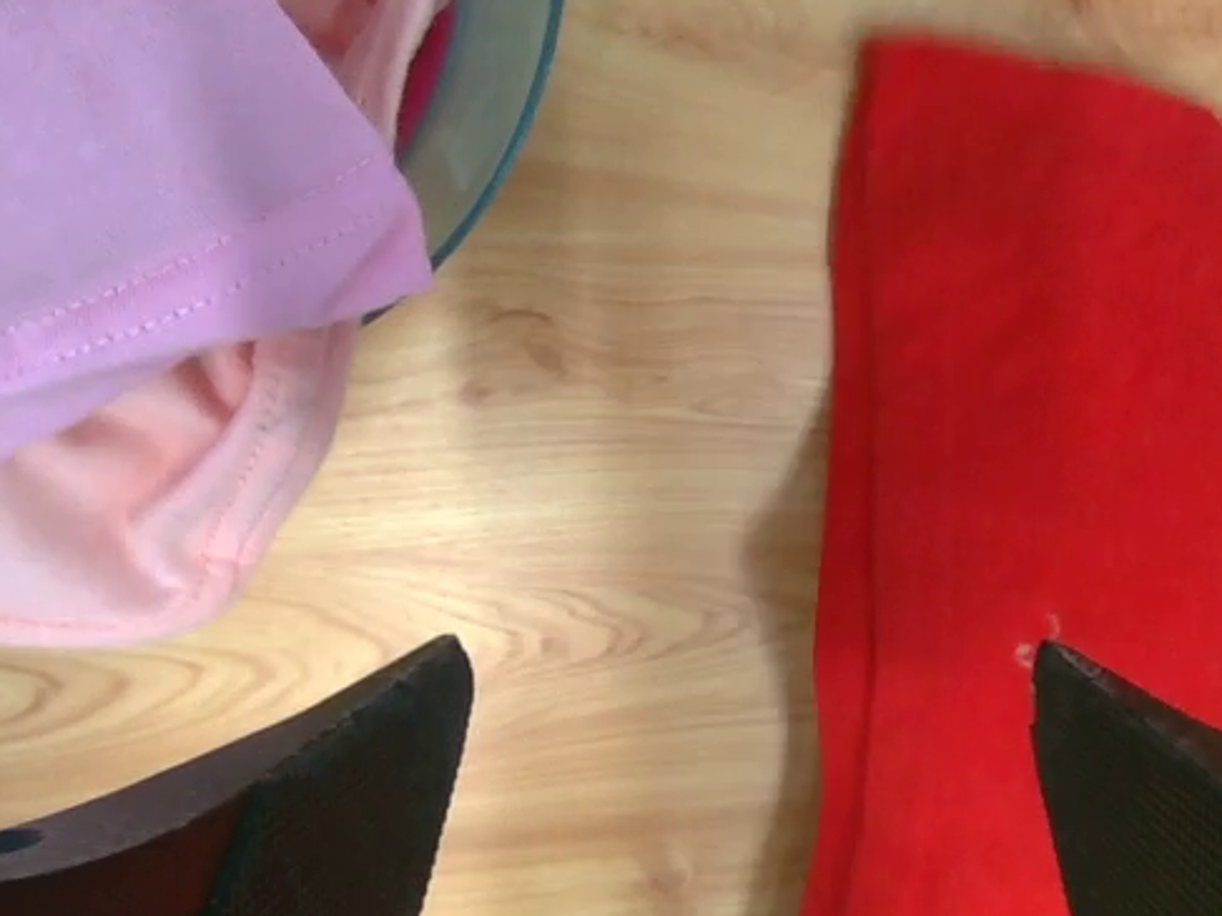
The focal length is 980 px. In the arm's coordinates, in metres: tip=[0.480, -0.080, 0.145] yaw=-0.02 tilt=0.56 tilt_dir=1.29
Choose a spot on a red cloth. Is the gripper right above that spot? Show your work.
Red cloth: at (1185, 412)
Going straight down, the gripper lands at: (677, 467)
Error right in the picture ≈ 0.146 m
Error up in the picture ≈ 0.012 m
Picture right, in the arm's axes = (cos(yaw), sin(yaw)) = (cos(-0.02), sin(-0.02)) = (1.000, -0.020)
Picture up, in the arm's axes = (-sin(yaw), cos(yaw)) = (0.020, 1.000)
Move = error right · picture right + error up · picture up = 0.146 · (1.000, -0.020) + 0.012 · (0.020, 1.000) = (0.146, 0.009) m
Goal = tip + move = (0.480, -0.080) + (0.146, 0.009) = (0.626, -0.071) m
Distance to move = √(0.146² + 0.009²) = 0.146 m
Lined up (within 0.02 m)? 0.146 ≥ 0.02, so no
